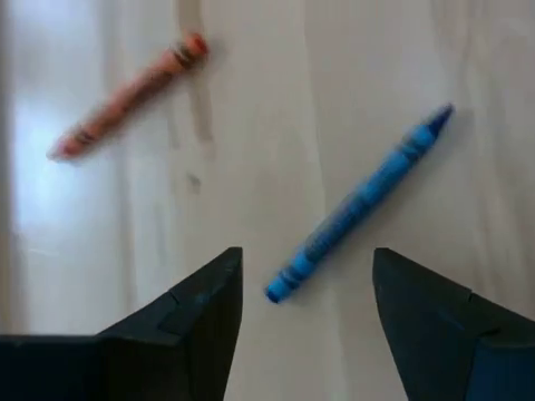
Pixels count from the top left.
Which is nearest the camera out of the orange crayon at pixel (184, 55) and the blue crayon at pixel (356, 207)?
blue crayon
